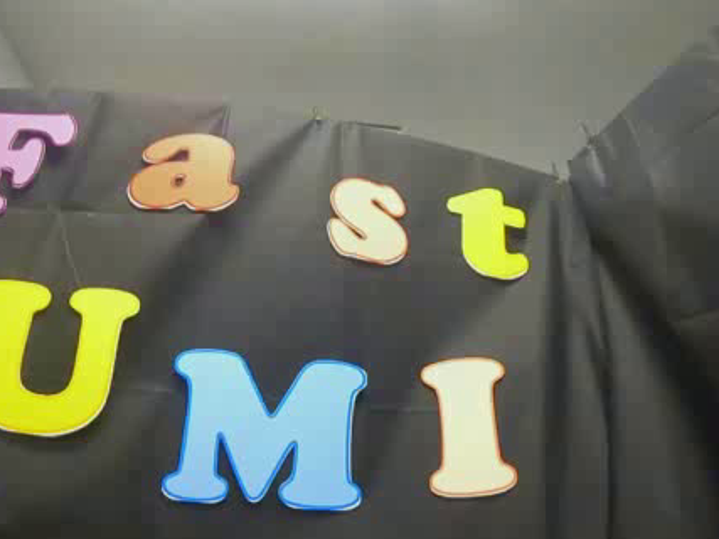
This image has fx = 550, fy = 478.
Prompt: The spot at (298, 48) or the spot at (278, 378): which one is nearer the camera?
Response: spot at (278, 378)

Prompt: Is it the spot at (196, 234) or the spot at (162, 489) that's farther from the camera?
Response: spot at (196, 234)

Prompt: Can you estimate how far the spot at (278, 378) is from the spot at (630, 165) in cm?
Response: 87.0

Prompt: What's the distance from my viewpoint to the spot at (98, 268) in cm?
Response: 92.8

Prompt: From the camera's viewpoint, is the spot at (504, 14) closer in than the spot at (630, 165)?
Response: nope

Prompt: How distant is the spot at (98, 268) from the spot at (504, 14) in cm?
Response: 182.2

